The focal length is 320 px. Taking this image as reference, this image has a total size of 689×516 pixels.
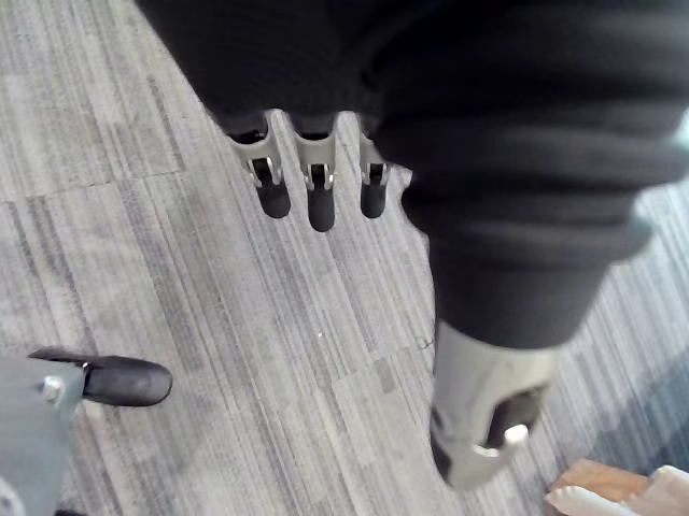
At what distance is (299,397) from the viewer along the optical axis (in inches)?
22.57

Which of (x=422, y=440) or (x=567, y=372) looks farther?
(x=567, y=372)

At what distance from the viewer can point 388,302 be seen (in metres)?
0.673

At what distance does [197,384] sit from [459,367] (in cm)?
54.4

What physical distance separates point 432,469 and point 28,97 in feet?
3.091

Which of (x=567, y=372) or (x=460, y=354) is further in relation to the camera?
(x=567, y=372)

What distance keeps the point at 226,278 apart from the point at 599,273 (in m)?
0.563

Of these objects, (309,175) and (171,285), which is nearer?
(309,175)

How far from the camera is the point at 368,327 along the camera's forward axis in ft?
2.119

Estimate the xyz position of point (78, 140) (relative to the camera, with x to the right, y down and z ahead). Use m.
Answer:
(-0.427, -0.198, 0.505)

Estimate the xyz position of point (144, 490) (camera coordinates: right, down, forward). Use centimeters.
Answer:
(-30.2, 32.2, 47.2)

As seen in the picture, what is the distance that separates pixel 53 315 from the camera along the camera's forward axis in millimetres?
461

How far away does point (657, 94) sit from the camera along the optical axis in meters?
0.045

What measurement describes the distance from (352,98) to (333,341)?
0.571 metres

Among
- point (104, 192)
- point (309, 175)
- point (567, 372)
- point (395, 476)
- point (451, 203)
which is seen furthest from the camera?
point (567, 372)

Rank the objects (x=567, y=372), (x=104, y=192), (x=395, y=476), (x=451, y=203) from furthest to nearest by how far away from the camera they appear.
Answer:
(x=567, y=372) → (x=395, y=476) → (x=104, y=192) → (x=451, y=203)

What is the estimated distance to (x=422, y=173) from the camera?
62mm

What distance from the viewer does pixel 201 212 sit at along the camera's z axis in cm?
55.9

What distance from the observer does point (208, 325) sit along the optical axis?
0.536m

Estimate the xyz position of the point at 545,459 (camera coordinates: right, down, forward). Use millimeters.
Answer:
(455, 455, 776)

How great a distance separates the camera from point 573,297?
0.198ft

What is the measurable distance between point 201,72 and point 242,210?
1.783ft

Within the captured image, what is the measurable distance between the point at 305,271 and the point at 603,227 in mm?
575
